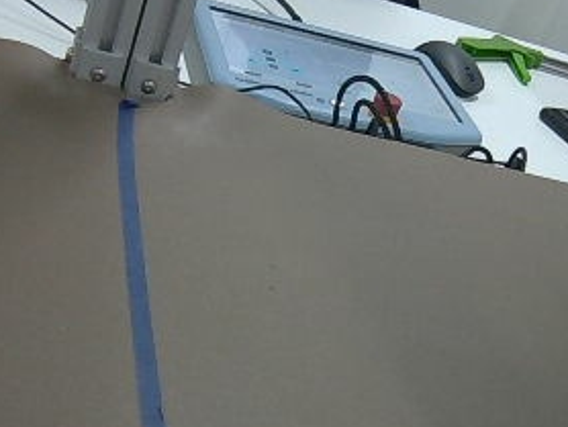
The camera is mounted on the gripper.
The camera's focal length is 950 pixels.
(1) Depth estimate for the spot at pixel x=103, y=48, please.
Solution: Depth: 62.1 centimetres.
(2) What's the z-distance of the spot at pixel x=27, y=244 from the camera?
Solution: About 47.8 centimetres from the camera.
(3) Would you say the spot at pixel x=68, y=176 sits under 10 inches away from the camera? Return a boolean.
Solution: False
